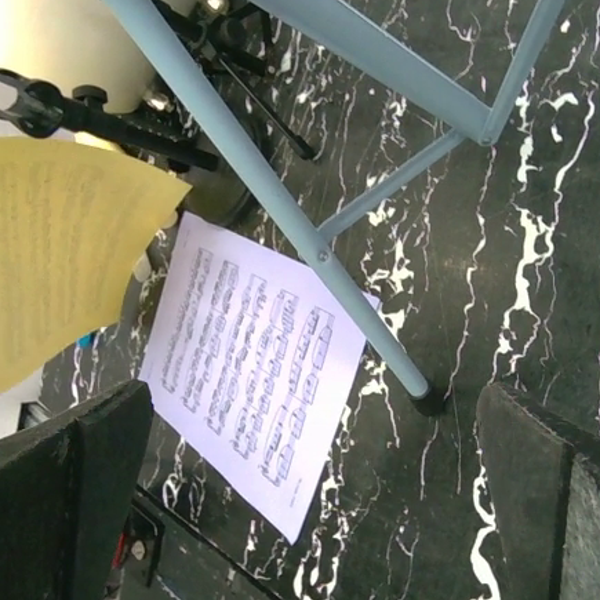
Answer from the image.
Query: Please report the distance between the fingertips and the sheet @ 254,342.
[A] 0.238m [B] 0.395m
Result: [B] 0.395m
